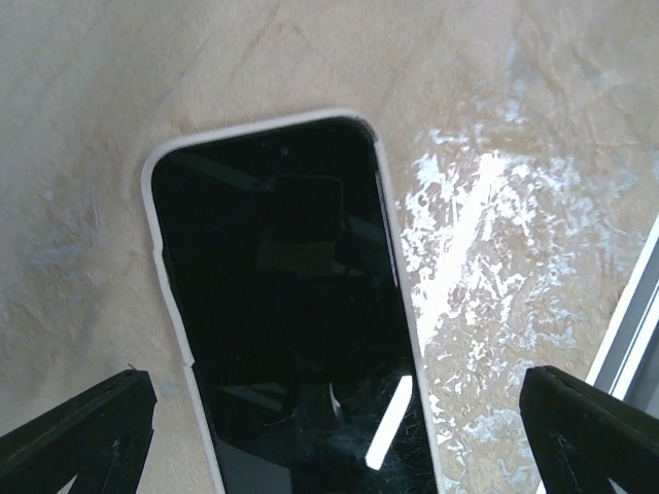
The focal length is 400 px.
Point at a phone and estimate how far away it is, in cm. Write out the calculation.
Location: (280, 262)
Edges: (179, 338), (409, 296)
Apparent span = √((409 − 179)² + (338 − 296)²) = 234 px
Physical span ≈ 8.0 cm
Depth = focal length × physical span ÷ apparent span = 400 × 8.0 ÷ 234 = 13.7 cm
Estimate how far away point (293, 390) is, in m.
0.140
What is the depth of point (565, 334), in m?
0.150
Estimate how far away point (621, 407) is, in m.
0.069
